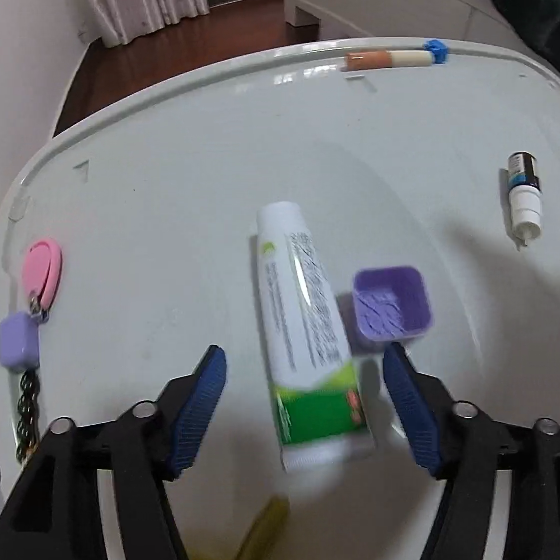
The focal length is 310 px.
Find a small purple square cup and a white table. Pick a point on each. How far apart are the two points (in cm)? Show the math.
Small purple square cup: pixel (391, 308), depth: about 12.6 cm
White table: pixel (203, 175), depth: about 16.8 cm
Offset across the image: about 12.0 cm
Depth offset = 16.8 - 12.6 = 4.2 cm
Straight-line distance = sqrt(offset across the image^2 + depth offset^2) = sqrt(12.0^2 + 4.2^2) = 12.7 cm
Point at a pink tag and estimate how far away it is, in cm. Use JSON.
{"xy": [41, 270], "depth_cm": 13.2}
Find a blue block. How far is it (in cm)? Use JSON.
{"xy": [436, 52], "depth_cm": 21.5}
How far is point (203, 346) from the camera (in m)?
0.130
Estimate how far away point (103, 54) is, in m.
1.021
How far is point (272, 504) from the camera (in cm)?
10.0
